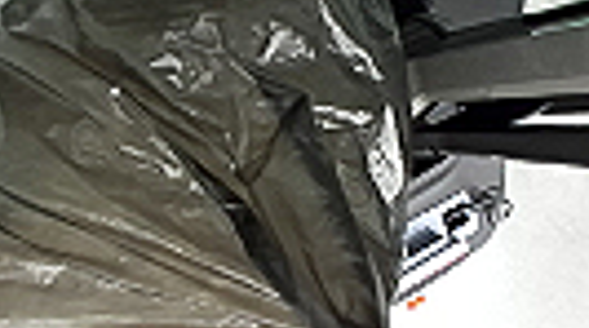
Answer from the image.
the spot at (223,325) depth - 14.6 centimeters
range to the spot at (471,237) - 53.7 centimeters
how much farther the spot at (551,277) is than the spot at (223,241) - 122.4 centimeters
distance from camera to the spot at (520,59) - 20.7 centimeters
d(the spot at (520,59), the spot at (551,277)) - 144.0 centimeters
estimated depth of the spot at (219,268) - 14.2 centimeters
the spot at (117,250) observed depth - 14.3 centimeters
